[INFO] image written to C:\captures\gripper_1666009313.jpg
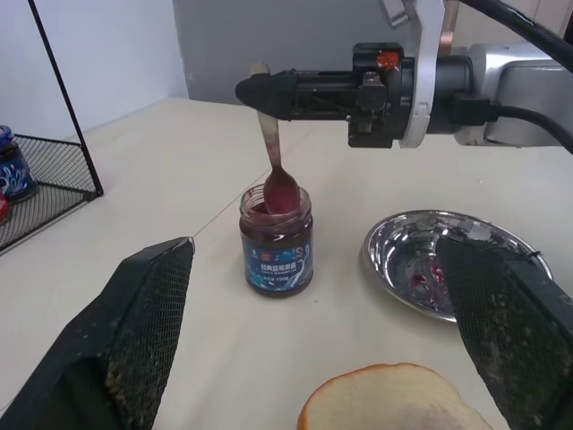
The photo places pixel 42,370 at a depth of 5.5 cm.
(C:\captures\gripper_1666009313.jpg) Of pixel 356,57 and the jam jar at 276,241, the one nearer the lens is pixel 356,57.
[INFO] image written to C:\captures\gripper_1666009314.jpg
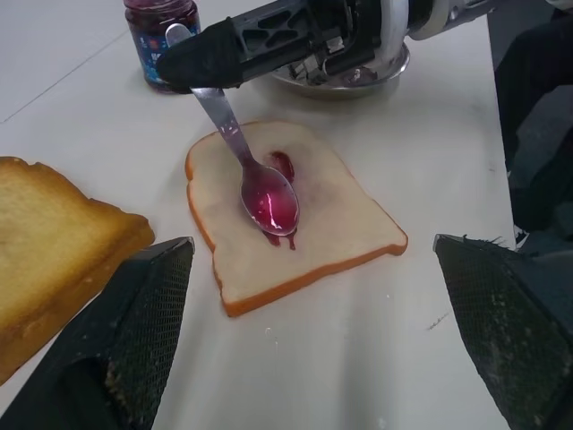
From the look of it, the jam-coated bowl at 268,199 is 19.5 cm from the camera.
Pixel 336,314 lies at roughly 18.0 cm from the camera.
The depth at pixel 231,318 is 17.8 cm.
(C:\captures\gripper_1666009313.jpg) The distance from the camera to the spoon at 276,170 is 26.0 cm.
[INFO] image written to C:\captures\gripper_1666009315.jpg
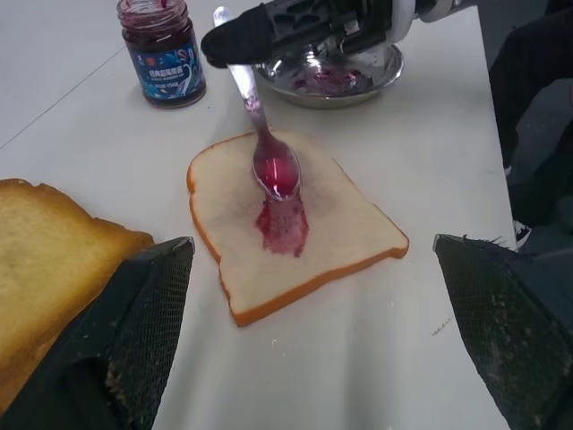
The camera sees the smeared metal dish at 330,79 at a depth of 33.4 cm.
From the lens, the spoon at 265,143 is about 23.2 cm away.
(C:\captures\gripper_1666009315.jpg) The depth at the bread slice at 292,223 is 21.6 cm.
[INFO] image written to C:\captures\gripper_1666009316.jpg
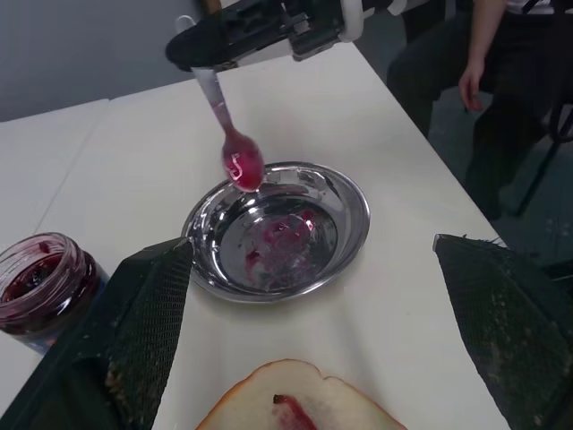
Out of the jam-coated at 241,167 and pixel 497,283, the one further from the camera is the jam-coated at 241,167.
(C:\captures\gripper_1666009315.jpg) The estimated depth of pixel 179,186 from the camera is 24.9 cm.
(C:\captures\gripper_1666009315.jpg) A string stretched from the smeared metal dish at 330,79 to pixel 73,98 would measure 24.1 cm.
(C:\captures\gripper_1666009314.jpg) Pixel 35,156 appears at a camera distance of 25.6 cm.
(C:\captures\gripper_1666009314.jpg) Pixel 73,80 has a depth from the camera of 32.1 cm.
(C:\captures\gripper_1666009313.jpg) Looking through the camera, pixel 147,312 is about 6.9 cm away.
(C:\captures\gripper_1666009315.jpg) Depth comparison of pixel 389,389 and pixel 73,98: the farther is pixel 73,98.
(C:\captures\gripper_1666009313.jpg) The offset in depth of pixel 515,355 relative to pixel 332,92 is -14.0 cm.
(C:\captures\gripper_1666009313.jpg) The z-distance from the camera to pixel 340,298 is 28.2 cm.
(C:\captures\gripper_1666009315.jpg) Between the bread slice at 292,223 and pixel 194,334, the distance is 8.3 cm.
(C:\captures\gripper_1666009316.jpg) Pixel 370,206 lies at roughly 28.6 cm from the camera.
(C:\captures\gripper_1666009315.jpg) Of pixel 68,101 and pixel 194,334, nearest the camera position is pixel 194,334.
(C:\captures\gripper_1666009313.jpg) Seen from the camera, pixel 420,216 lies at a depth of 33.0 cm.
